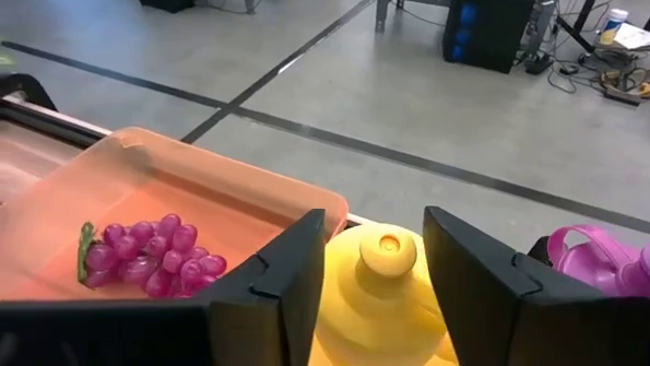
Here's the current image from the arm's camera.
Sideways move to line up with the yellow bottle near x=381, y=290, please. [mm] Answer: 1 to the left
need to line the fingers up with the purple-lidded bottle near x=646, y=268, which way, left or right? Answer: right
